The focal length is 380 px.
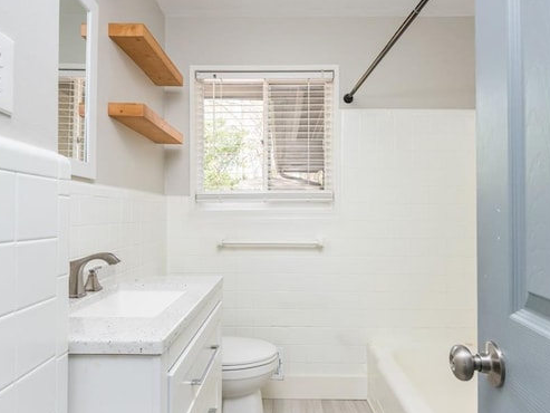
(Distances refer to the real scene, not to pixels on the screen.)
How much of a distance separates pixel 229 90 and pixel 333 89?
0.68m

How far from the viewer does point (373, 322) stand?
2.39 meters

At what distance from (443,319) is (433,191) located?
82cm

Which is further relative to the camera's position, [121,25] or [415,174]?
[415,174]

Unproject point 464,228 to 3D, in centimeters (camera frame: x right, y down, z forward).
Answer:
(121, 14, 240)

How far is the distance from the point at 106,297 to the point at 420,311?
1.87 m

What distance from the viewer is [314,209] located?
2422 millimetres

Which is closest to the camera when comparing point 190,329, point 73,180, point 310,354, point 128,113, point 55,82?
point 55,82

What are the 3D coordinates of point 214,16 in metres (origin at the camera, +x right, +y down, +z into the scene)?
(-0.39, -1.22, 2.44)

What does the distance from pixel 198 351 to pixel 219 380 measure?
510 millimetres

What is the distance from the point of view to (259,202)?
2439 millimetres

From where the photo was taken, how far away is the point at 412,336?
2.38 meters

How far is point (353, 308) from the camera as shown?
239 centimetres

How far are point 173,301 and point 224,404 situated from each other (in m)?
0.83

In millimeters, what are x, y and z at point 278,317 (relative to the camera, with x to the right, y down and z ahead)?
(22, 708, 2400)

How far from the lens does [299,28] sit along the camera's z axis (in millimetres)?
2439

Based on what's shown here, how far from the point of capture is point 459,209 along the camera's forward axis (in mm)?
2405

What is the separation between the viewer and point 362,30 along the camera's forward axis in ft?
7.97

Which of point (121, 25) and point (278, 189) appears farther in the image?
point (278, 189)

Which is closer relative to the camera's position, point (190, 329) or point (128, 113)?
point (190, 329)

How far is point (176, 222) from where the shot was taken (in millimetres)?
2434

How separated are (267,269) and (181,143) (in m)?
0.94

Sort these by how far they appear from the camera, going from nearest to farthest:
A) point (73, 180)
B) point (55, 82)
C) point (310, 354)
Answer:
1. point (55, 82)
2. point (73, 180)
3. point (310, 354)
